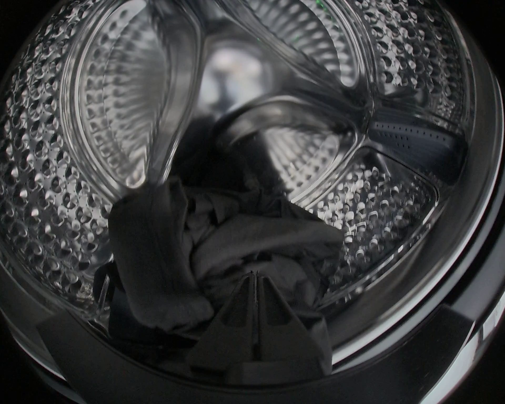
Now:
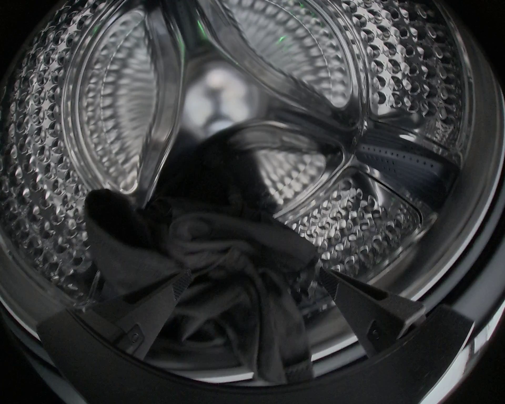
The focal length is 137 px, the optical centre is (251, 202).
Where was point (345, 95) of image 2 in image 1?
[353, 76]
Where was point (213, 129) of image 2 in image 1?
[228, 108]
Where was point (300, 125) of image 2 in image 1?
[312, 102]
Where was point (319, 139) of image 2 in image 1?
[331, 118]
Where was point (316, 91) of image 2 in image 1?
[326, 69]
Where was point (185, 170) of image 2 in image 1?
[198, 155]
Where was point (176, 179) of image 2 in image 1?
[188, 165]
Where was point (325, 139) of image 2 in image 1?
[337, 117]
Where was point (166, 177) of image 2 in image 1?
[177, 165]
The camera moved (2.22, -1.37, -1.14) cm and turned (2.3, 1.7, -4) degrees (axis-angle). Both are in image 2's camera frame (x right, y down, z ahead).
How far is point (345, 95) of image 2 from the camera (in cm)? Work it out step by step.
In image 1: (353, 76)
Lens distortion: too large to triangulate
Depth ≈ 17.0 cm
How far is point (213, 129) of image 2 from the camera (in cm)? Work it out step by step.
In image 1: (228, 108)
Lens distortion: too large to triangulate
Depth ≈ 14.5 cm
